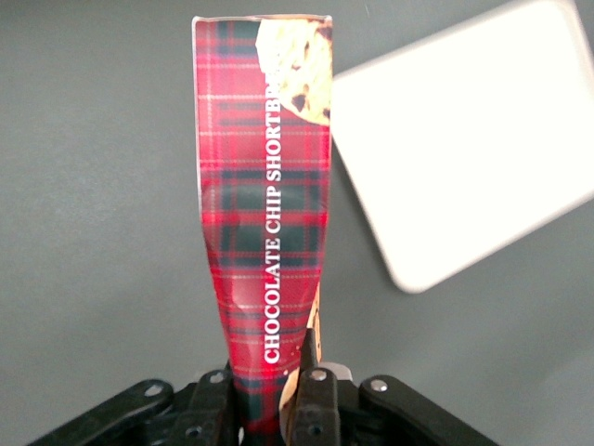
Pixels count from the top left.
the red cookie box at (266,214) observed depth: 10.2 centimeters
distance from camera to the surface at (131,277): 36.4 centimeters
point-to-point distance the surface at (264,187)–the red cookie box at (266,214): 0.8 centimeters
the surface at (371,174) distance to camera: 41.6 centimeters
the surface at (512,45) observed depth: 45.0 centimeters
camera depth of the surface at (567,101): 46.1 centimeters
sensor-to-surface at (195,80) distance: 9.8 centimeters
